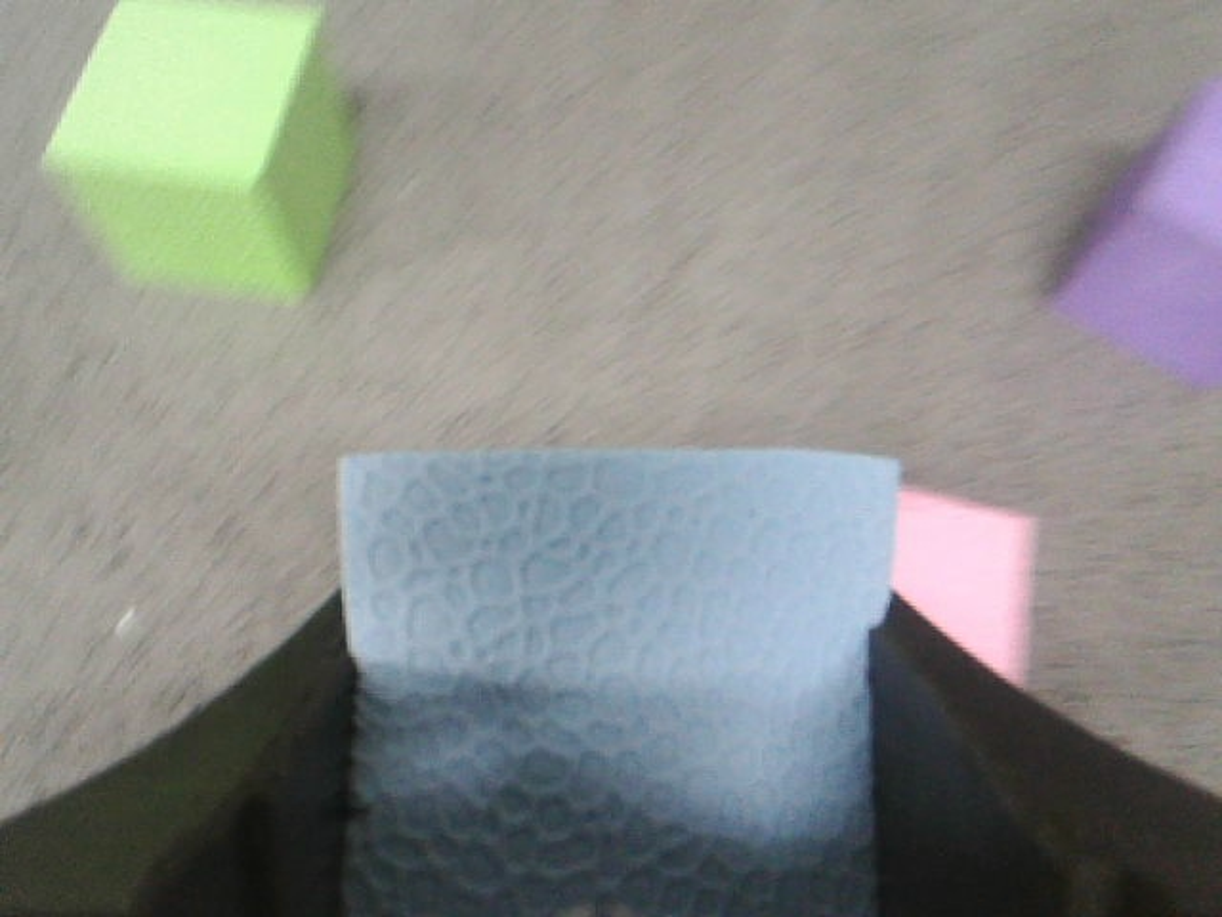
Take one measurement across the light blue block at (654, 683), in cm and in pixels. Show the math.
Actual size ~ 5.1 cm
Edge pixels: (361, 683), (865, 683)
Apparent size = 865 - 361 = 504 px
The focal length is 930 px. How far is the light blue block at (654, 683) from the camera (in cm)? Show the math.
Distance from the camera = focal length * actual size / apparent size = 930 * 5.1 / 504 = 9.4 cm
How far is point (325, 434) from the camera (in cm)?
29.8
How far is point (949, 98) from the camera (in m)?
0.36
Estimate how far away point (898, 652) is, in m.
0.09
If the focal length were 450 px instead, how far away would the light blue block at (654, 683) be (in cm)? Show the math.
Distance from the camera = focal length * actual size / apparent size = 450 * 5.1 / 504 = 4.6 cm
